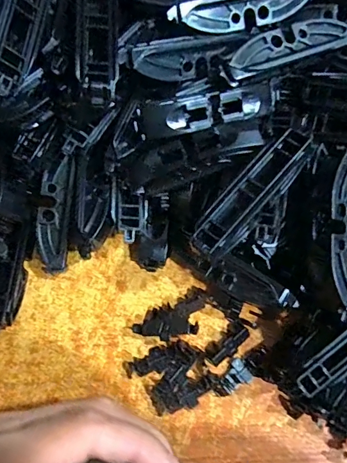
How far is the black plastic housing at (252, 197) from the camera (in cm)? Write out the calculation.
Edges: (303, 135), (201, 254)
True span ≈ 7.5 cm
Span in the image = sqrt((303 - 201)^2 + (254 - 135)^2) = 157 px
Focal length ≈ 420 px
Depth = focal length * true span / span in the image = 420 * 7.5 / 157 = 20.1 cm
